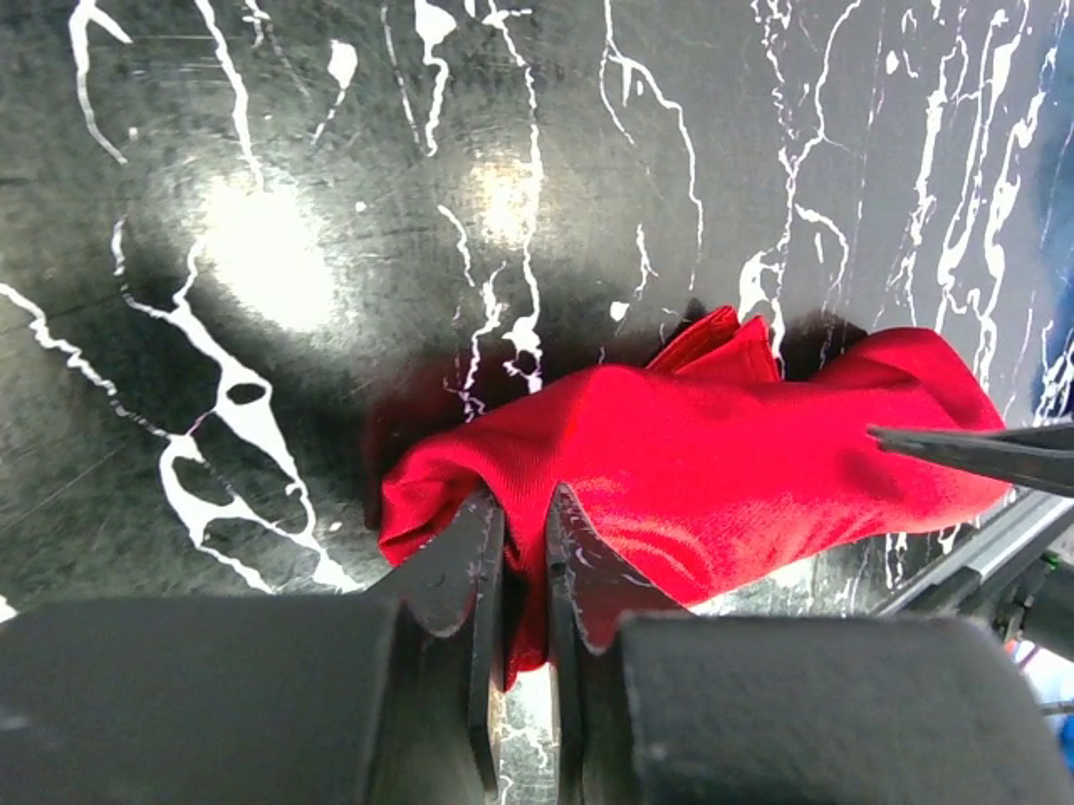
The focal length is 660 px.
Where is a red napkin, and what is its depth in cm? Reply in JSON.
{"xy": [717, 470], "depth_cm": 16.0}
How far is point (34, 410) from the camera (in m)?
0.110
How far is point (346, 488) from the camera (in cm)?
14.8
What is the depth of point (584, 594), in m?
0.083
